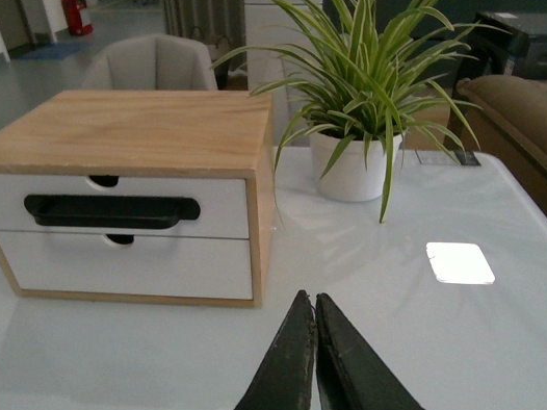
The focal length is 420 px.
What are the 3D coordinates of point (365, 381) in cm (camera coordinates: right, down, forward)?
(1.6, 3.0, 6.9)

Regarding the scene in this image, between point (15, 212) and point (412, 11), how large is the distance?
0.519m

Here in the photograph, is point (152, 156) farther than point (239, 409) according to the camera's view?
Yes

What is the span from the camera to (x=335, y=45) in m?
0.635

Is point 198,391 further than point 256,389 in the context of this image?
Yes

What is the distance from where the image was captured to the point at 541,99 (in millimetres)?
1293

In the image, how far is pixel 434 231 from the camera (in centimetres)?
68.3

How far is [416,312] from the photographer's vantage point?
21.21 inches

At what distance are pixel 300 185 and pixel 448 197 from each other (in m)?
0.280

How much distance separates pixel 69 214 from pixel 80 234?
4.8 centimetres

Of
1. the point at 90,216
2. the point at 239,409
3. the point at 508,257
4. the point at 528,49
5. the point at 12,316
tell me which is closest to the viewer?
the point at 239,409

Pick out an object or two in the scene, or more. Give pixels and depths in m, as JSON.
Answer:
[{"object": "brown sofa", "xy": [537, 125], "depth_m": 1.206}]

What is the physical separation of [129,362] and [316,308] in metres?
0.449

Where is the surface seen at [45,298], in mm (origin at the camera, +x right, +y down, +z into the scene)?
(-309, 126, 558)

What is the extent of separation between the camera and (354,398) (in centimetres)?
6.8

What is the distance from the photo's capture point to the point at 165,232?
47.9cm

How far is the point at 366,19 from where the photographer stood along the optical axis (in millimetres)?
619

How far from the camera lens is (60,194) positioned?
18.05 inches
